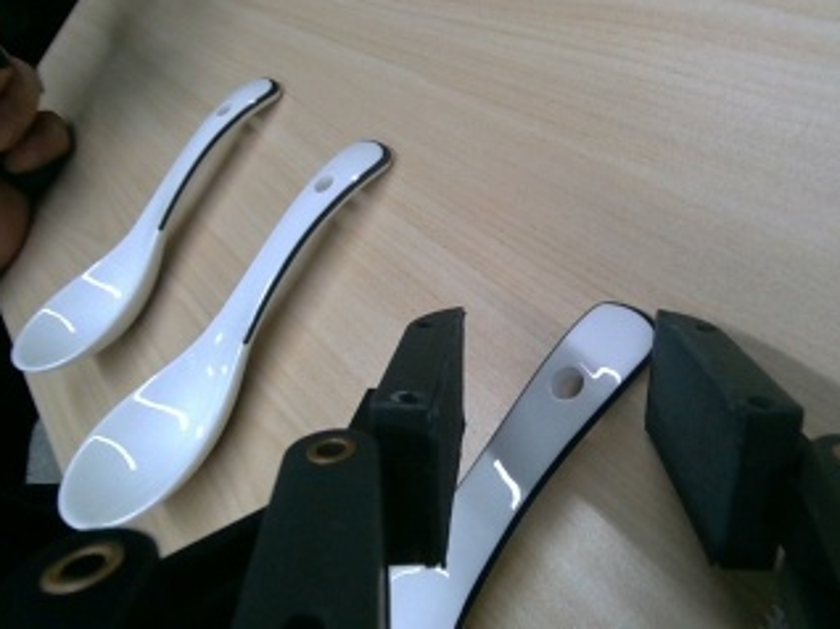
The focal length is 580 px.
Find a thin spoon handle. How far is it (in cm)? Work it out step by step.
Position in the image: (360, 162)
Endpoints: (221, 335), (371, 144)
Span in pixels = sqrt((371 - 221)**2 + (335 - 144)**2) = 243 px
True span ~ 7.1 cm
Depth = focal length * true span / span in pixels = 580 * 7.1 / 243 = 16.9 cm
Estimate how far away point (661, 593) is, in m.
0.100
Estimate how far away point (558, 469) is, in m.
0.116
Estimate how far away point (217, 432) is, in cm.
16.1
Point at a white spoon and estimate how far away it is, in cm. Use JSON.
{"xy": [141, 450], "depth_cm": 16.2}
